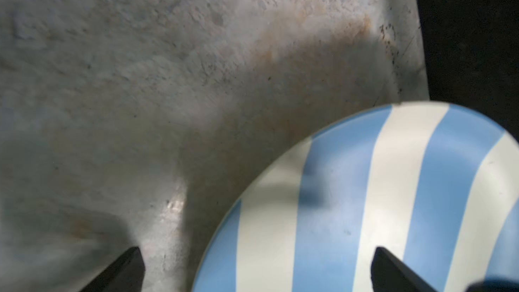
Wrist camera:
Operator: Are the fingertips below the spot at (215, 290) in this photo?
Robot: no
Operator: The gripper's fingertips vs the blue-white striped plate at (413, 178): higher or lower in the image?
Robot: lower
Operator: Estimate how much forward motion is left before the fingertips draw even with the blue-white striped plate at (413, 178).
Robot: around 1.5 inches
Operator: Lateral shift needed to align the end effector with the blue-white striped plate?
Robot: 3.3 inches to the right
